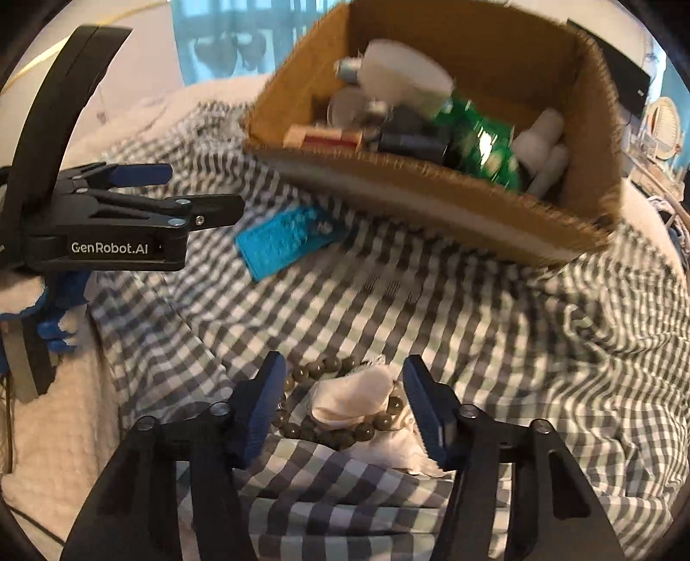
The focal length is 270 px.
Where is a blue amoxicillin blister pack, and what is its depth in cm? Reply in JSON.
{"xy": [274, 244], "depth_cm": 24.2}
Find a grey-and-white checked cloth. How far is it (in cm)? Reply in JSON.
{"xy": [544, 322], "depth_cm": 17.1}
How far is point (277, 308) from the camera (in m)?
0.208
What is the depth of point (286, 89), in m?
0.186
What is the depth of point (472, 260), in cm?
22.2
